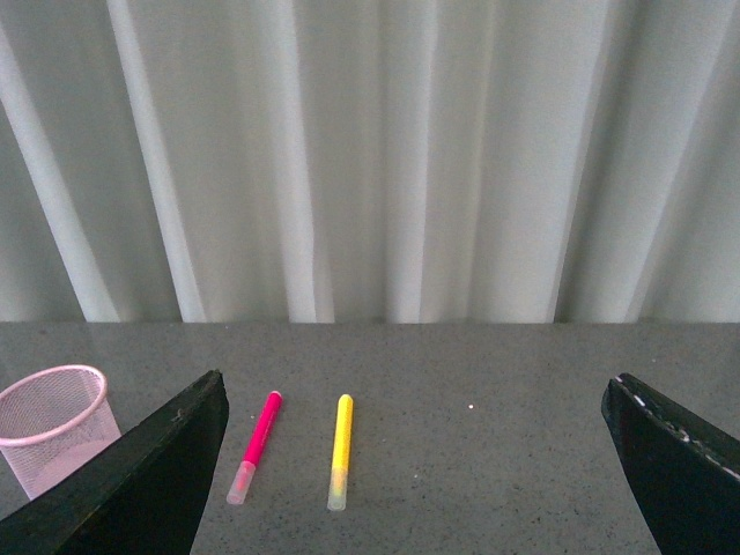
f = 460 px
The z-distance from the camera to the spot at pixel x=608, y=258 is 0.623 m.
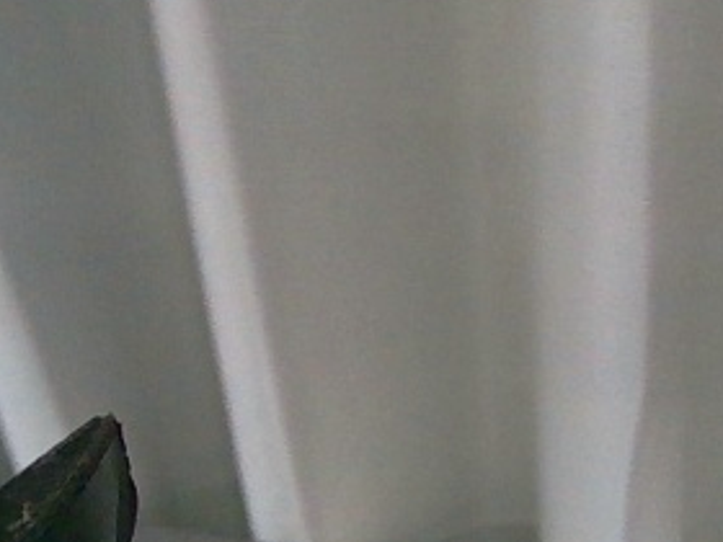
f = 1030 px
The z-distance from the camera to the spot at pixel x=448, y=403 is 0.499 m.
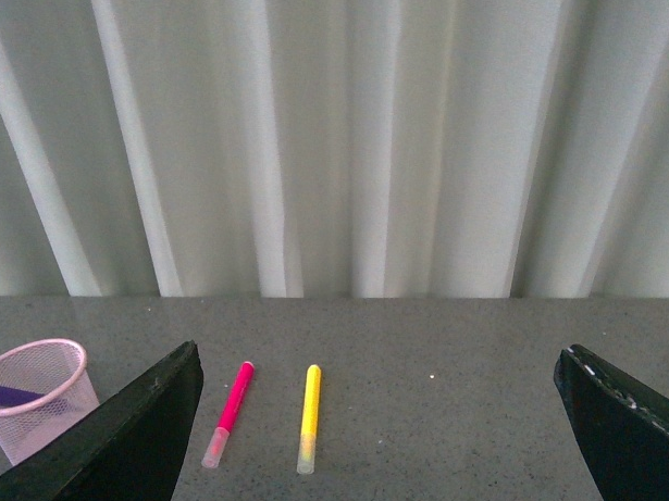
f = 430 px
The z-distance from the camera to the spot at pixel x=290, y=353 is 0.542 m.
